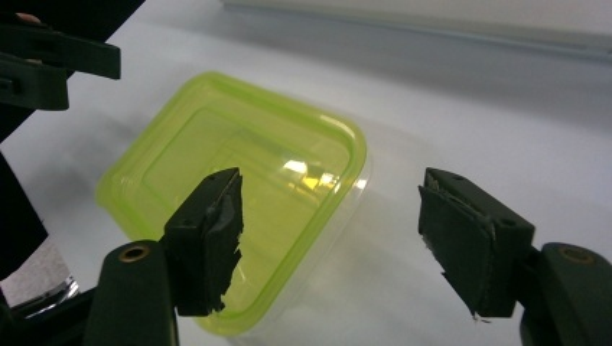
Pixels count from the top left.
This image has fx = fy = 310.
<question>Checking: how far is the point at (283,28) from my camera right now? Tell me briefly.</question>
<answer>The z-distance from the camera to the point at (283,28) is 28.8 cm.</answer>
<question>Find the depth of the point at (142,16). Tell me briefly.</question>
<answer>The point at (142,16) lies at roughly 41.5 cm from the camera.</answer>
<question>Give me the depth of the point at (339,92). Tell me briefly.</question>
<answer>In this image, the depth of the point at (339,92) is roughly 22.6 cm.</answer>
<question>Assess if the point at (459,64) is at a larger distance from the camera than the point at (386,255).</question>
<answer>Yes</answer>
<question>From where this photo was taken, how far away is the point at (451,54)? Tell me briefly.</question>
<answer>From where the picture was taken, the point at (451,54) is about 20.3 cm away.</answer>
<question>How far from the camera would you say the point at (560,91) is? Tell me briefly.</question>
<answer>Looking through the camera, the point at (560,91) is about 16.5 cm away.</answer>
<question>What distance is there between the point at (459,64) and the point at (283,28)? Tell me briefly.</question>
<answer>The point at (283,28) lies at a distance from the point at (459,64) of about 16.2 cm.</answer>
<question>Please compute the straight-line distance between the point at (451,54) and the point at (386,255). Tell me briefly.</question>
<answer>The distance separating the point at (451,54) and the point at (386,255) is roughly 13.8 cm.</answer>
